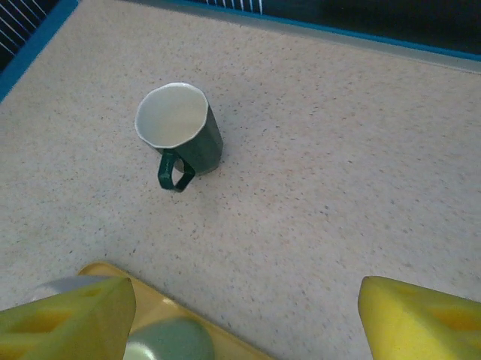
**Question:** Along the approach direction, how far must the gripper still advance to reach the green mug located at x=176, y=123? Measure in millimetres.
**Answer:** Roughly 268 mm ahead of the tips.

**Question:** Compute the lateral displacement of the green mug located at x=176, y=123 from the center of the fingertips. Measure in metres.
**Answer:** About 0.078 m to the left.

